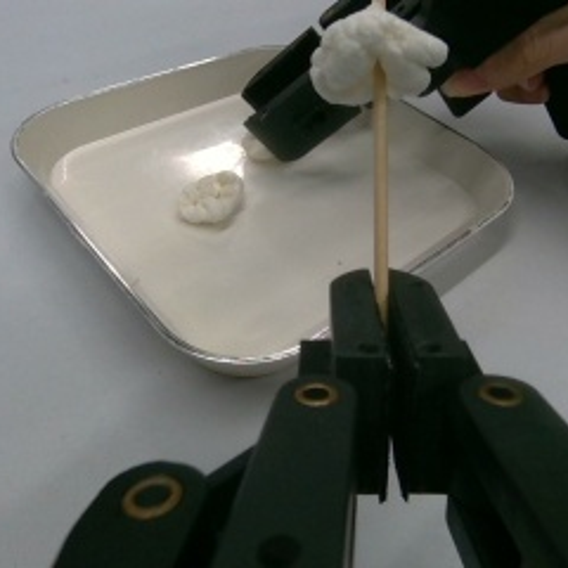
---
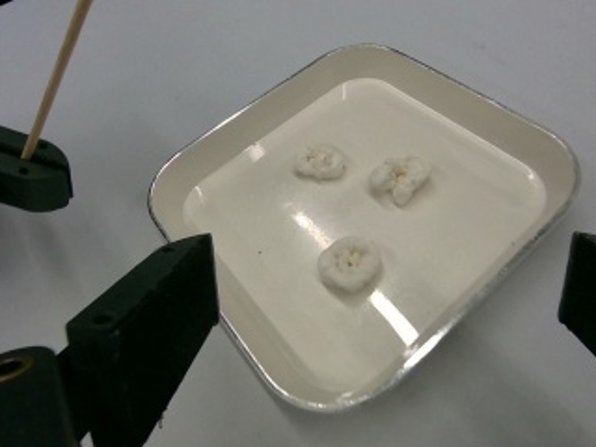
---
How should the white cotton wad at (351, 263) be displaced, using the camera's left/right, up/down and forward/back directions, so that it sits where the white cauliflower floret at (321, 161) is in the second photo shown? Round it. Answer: Left: 0.01 metres / up: 0.05 metres / forward: 0.03 metres.
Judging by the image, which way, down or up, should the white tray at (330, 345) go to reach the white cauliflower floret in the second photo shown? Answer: Up.
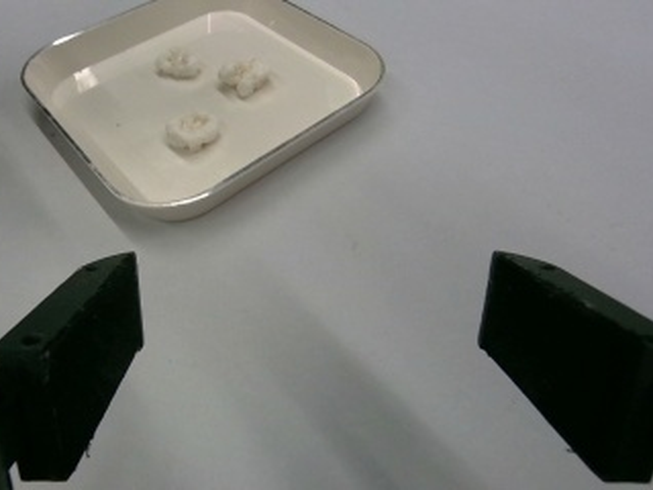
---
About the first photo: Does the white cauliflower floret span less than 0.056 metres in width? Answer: Yep.
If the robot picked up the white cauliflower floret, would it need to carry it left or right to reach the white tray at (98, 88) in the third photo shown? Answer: Left.
